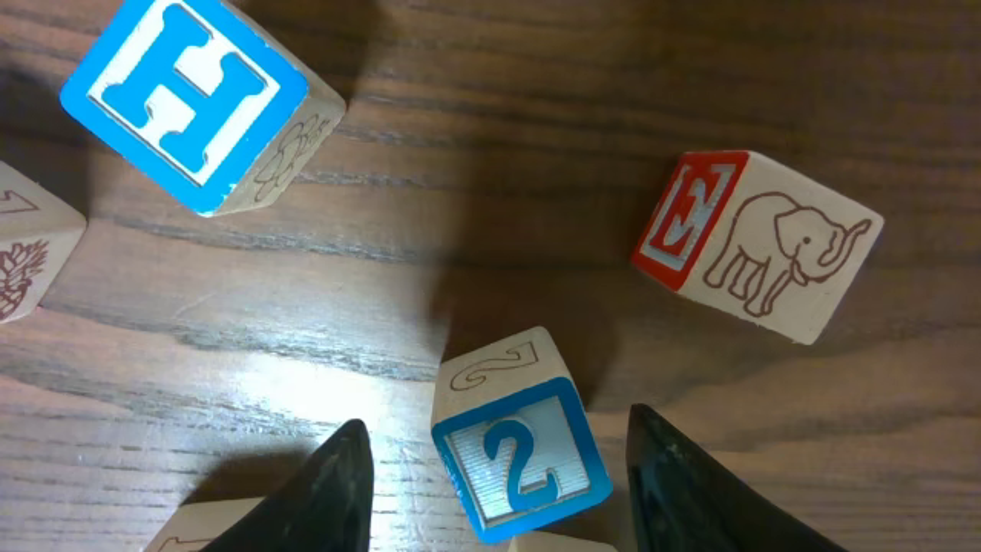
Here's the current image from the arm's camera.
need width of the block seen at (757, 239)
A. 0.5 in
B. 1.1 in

B.

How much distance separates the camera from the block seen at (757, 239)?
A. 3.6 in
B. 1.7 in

A.

